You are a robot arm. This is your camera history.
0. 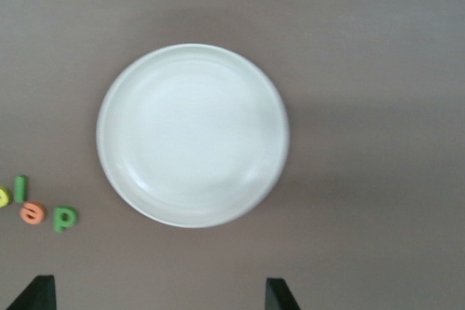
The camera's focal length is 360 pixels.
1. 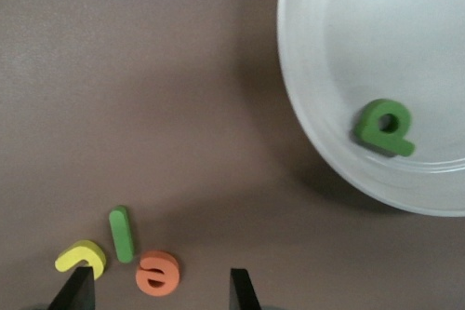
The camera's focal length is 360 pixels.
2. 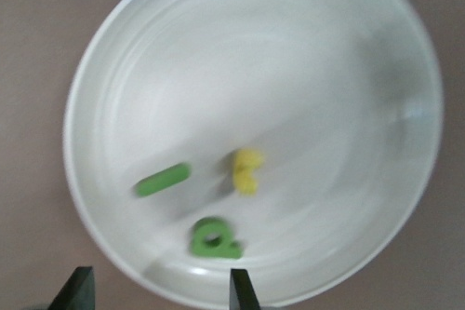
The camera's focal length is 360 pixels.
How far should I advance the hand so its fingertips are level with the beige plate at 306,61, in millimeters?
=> 44 mm
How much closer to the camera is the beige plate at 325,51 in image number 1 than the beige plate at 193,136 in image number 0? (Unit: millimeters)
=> 220 mm
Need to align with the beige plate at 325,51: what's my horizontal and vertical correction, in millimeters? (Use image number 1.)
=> Right: 80 mm, up: 109 mm
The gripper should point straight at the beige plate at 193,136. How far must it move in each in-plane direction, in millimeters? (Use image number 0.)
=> Right: 20 mm, up: 53 mm
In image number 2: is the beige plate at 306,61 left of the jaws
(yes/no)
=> No
